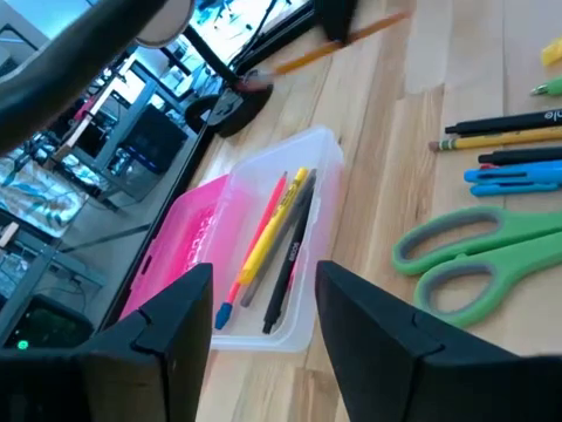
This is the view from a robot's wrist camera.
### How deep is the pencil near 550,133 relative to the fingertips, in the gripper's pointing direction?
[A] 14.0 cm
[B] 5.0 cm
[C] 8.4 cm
A

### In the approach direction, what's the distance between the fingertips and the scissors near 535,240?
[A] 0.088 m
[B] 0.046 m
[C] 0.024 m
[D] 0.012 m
A

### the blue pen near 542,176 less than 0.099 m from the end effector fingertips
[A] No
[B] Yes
A

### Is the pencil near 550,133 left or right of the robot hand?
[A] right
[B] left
A

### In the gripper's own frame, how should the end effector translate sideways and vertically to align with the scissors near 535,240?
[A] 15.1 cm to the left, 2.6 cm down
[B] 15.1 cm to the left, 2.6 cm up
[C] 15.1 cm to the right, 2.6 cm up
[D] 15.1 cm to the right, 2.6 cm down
D

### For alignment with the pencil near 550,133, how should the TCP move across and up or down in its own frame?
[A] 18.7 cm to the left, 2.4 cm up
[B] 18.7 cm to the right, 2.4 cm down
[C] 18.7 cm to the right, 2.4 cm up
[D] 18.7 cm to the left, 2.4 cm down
C

